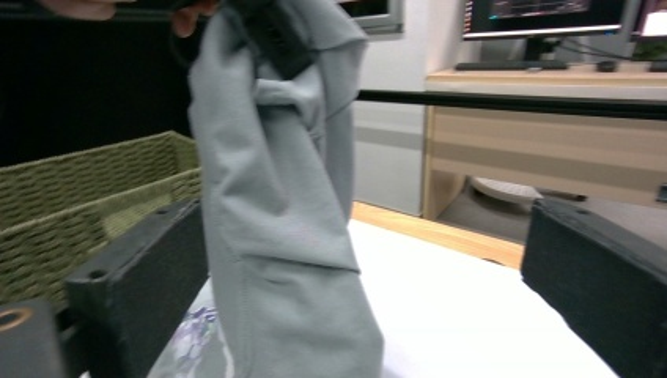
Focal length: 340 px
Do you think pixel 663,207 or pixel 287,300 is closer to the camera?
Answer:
pixel 287,300
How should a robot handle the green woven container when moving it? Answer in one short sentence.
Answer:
Grip it firmly by its rim and lift it level so nothing inside spills out.
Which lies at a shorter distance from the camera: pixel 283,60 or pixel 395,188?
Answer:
pixel 283,60
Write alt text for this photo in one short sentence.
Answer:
A piece of grey fabric hangs above a white surface beside a green woven basket.
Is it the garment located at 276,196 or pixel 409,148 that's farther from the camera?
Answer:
pixel 409,148
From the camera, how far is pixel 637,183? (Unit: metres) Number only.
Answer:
1.136
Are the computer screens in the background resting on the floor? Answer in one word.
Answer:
No
